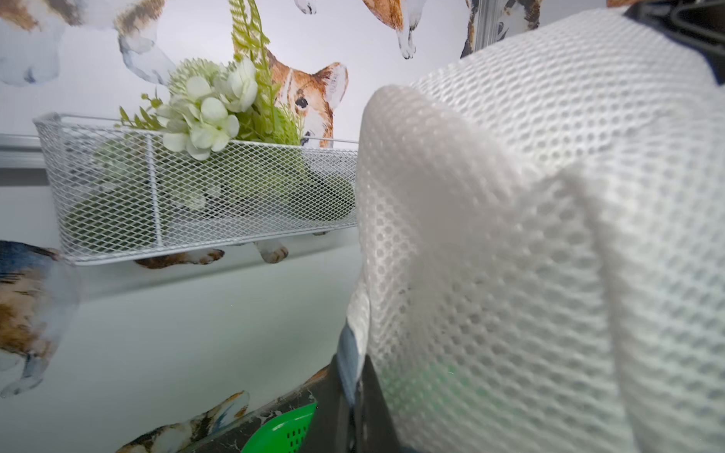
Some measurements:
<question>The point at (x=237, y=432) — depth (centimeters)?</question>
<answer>42.3 centimeters.</answer>
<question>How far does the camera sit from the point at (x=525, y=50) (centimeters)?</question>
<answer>8.6 centimeters.</answer>
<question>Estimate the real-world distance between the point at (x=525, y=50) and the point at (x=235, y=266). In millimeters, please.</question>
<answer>431 millimeters.</answer>
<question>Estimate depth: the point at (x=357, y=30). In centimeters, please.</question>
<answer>47.6 centimeters.</answer>
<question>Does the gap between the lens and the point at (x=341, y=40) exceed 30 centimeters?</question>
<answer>Yes.</answer>
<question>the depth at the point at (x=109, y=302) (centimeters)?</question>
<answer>31.3 centimeters.</answer>
